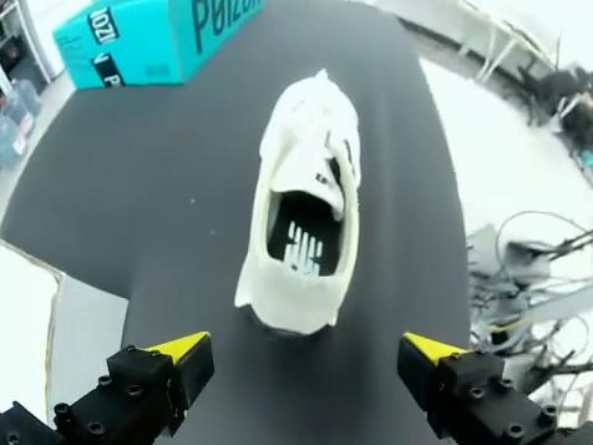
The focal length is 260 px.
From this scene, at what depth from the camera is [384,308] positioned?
0.24 meters

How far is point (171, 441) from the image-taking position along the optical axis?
16.1 centimetres

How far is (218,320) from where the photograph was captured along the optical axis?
219mm

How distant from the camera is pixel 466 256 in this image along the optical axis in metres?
0.27

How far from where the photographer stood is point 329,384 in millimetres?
203

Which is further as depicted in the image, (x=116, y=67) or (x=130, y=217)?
(x=116, y=67)

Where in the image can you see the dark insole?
(305, 239)

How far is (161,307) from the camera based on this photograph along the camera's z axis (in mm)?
217

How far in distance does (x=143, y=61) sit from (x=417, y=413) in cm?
58.0

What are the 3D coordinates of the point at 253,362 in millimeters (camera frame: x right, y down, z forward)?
(-39, 122, 207)

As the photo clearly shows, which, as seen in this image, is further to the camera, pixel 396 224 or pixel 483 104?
pixel 483 104

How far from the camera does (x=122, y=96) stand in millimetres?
332

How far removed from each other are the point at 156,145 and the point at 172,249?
14.8cm

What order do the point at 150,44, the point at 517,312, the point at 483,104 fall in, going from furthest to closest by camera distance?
the point at 483,104
the point at 517,312
the point at 150,44

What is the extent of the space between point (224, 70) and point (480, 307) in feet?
3.77

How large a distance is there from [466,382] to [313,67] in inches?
17.74

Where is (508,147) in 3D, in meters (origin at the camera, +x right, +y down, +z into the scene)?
(1.811, -0.688, 1.657)

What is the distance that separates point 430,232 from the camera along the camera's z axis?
0.28 metres
